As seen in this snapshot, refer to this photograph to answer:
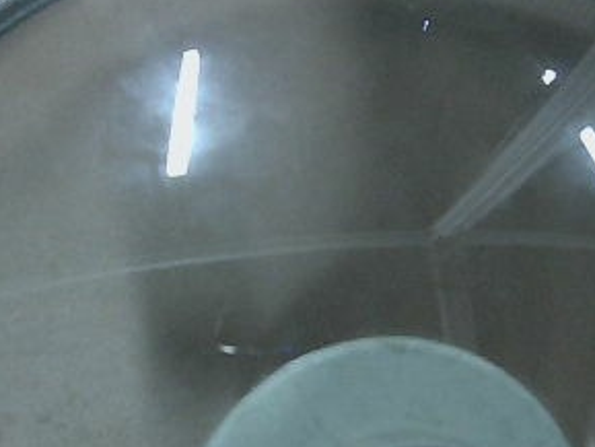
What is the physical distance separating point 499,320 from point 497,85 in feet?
0.186

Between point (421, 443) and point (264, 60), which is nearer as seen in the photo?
point (421, 443)

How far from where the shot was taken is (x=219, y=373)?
8.98 inches

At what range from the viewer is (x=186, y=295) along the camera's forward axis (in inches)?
8.98

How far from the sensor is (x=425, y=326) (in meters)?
0.229

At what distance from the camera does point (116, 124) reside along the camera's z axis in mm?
225

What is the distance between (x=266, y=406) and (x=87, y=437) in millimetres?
70

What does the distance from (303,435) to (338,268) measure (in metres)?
0.065

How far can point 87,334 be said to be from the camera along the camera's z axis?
8.99 inches

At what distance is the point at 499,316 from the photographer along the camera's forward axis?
0.752ft

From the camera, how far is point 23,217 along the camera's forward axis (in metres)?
0.227

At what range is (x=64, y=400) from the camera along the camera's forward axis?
9.01 inches

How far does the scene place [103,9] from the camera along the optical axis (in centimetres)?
21.5

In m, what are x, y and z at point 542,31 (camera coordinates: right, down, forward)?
(0.058, -0.045, 0.222)

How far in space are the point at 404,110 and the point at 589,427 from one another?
90 millimetres

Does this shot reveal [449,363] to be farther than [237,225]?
No

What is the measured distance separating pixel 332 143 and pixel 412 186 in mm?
22

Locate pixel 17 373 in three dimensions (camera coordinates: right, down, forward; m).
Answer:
(-0.066, 0.036, 0.229)

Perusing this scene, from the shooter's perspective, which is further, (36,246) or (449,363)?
(36,246)

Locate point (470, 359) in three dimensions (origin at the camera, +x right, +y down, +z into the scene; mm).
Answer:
(33, 26, 182)

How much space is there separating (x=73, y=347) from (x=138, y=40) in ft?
0.243
